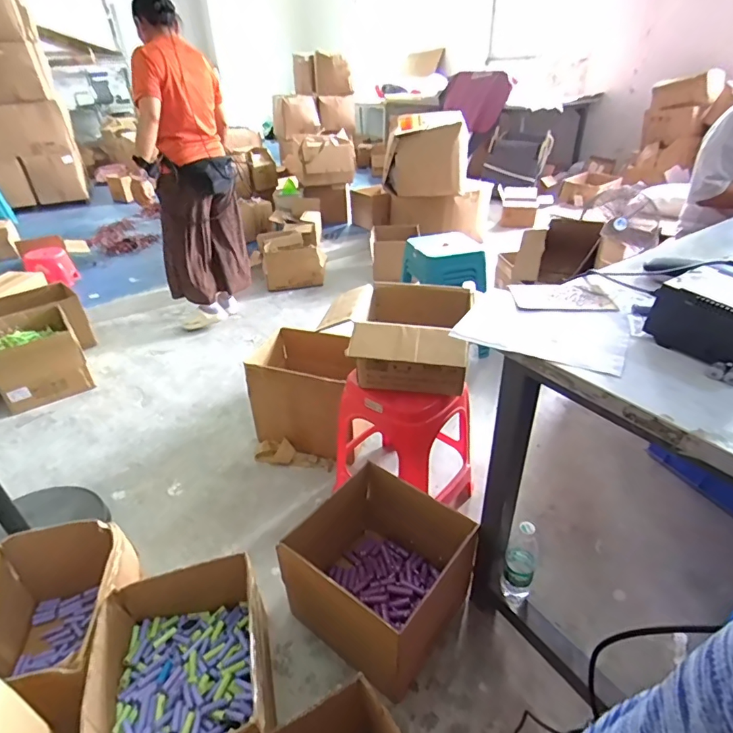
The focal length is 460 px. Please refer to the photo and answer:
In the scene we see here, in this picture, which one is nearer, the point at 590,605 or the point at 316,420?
the point at 590,605

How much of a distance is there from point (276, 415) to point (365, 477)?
54.2 cm

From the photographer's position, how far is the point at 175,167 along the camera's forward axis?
2.41 metres

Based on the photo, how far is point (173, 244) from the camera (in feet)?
8.50

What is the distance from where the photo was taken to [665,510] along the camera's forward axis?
1488mm

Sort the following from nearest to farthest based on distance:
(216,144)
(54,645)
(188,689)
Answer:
(188,689)
(54,645)
(216,144)

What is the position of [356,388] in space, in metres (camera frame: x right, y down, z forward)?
(-0.027, 0.061, 1.267)

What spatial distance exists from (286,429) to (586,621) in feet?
3.67

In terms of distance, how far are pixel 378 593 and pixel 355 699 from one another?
16.06 inches

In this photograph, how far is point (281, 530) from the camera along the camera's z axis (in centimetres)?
148.8

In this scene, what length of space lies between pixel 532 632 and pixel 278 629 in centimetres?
63.7

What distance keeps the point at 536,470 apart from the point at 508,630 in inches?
23.53

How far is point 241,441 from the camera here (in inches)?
72.63

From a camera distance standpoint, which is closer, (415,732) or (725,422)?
(725,422)

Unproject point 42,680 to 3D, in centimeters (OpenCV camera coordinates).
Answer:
(-59.7, 58.0, 84.1)

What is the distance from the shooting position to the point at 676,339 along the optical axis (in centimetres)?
66.4

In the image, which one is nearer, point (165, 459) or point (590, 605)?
point (590, 605)

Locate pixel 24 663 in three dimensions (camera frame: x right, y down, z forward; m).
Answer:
(-0.841, 0.730, 1.121)

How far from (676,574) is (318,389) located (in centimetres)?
120.7

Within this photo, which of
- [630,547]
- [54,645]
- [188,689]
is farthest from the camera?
[630,547]

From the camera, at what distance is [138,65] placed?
2.20 m

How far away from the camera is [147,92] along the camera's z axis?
2.21 meters

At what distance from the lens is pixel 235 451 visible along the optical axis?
178.8 centimetres
